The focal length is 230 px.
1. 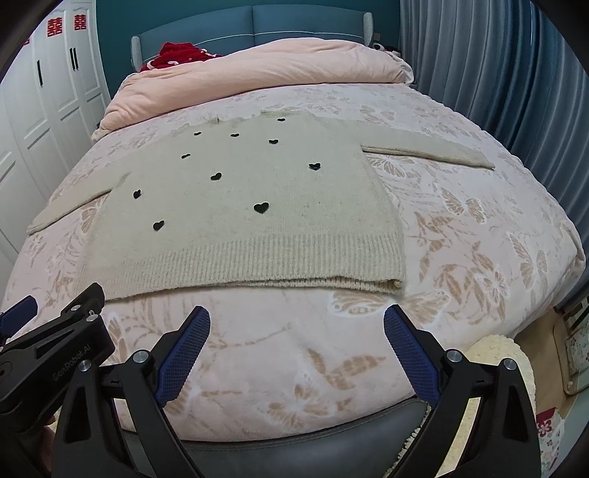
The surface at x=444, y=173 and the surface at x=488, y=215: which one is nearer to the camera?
the surface at x=488, y=215
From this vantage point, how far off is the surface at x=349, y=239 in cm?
approximately 26.0 centimetres
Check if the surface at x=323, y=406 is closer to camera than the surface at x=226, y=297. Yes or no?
yes
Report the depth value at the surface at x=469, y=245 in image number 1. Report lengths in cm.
approximately 26.2 centimetres
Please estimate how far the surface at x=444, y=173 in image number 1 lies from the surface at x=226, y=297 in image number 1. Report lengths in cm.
approximately 46.7 centimetres
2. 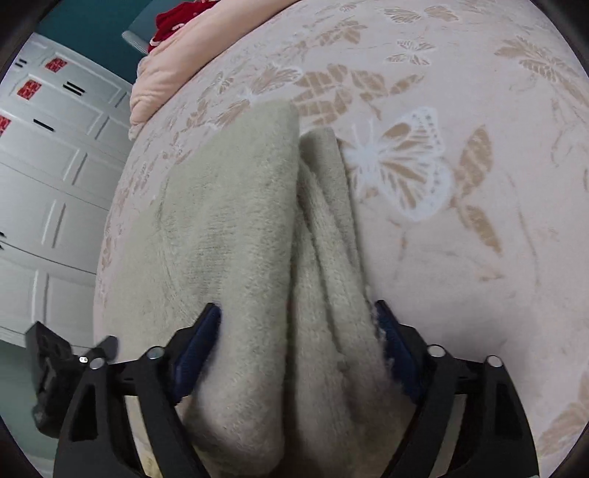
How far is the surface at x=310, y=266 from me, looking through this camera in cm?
approximately 10.8 centimetres
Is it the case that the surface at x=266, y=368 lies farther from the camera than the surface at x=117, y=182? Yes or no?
no
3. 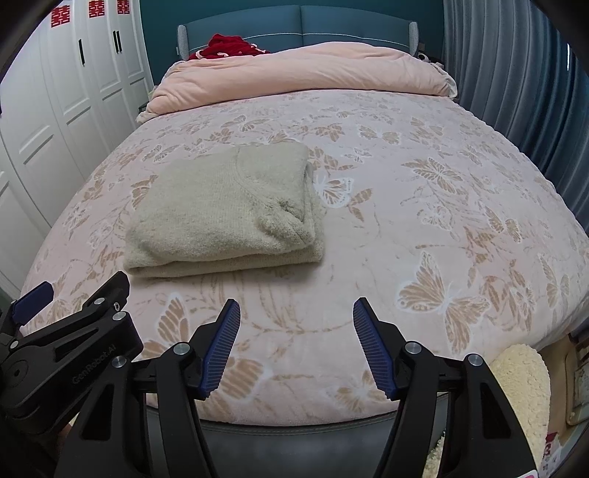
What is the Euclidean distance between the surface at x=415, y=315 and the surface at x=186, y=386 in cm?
approximately 23.4 centimetres
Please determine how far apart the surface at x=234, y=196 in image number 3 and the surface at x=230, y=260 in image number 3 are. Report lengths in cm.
approximately 7.8 centimetres
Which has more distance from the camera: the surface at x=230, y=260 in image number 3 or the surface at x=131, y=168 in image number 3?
the surface at x=131, y=168 in image number 3
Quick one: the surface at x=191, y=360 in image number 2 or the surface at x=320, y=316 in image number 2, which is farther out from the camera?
the surface at x=320, y=316 in image number 2
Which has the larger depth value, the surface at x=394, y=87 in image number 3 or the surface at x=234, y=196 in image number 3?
the surface at x=394, y=87 in image number 3
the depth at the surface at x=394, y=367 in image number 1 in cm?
approximately 18.0 centimetres
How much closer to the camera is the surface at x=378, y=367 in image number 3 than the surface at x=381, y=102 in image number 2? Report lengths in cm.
6.3 centimetres
